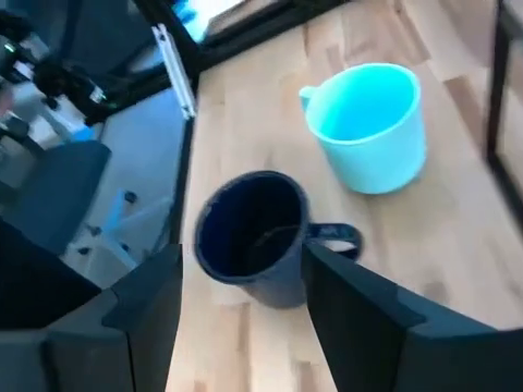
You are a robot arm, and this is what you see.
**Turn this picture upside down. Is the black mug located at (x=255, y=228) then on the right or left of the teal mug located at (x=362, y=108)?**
right

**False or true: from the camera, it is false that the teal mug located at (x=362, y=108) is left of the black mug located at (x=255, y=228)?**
true

